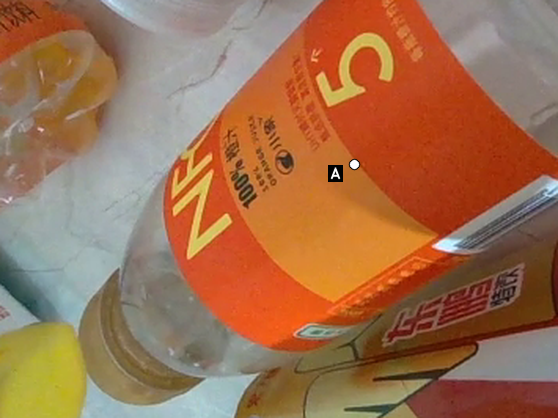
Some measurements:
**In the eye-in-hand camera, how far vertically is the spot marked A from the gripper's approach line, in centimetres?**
up by 2.3 cm

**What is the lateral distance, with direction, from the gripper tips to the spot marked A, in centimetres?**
right by 0.2 cm

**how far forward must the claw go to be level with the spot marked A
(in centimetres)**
1.7 cm

